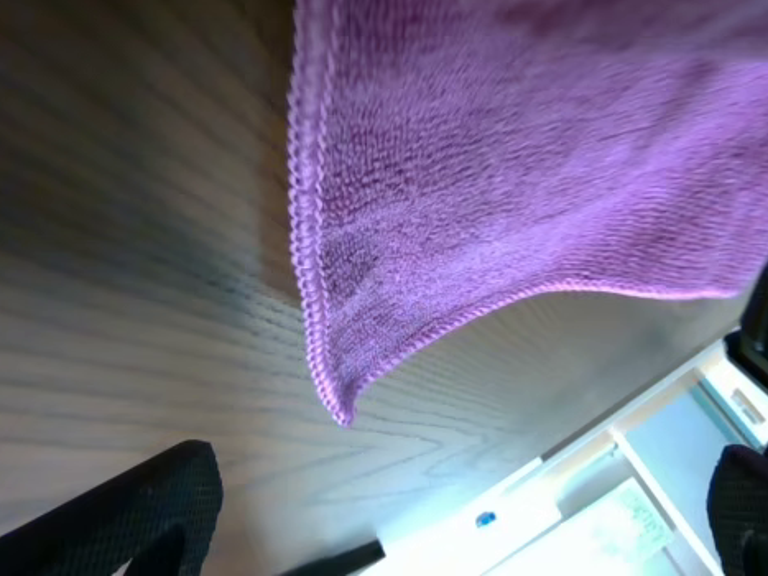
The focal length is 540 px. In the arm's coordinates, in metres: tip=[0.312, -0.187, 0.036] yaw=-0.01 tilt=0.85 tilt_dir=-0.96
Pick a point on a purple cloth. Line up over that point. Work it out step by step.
Purple cloth: pixel (566, 137)
Spot straight below the gripper: (345, 291)
Gap right in the picture: about 0.056 m
Gap up in the picture: about 0.013 m
Picture right, in the arm's axes = (cos(yaw), sin(yaw)) = (cos(-0.01), sin(-0.01)) = (1.000, -0.010)
Picture up, in the arm's axes = (-sin(yaw), cos(yaw)) = (0.010, 1.000)
Move = gap right * picture right + gap up * picture up = 0.056 * (1.000, -0.010) + 0.013 * (0.010, 1.000) = (0.056, 0.012) m
New position = tip + move = (0.312, -0.187) + (0.056, 0.012) = (0.368, -0.175) m
Length of the move = sqrt(0.056^2 + 0.012^2) = 0.057 m
Lined up to begin with (within 0.02 m)? 0.057 >= 0.02, so no
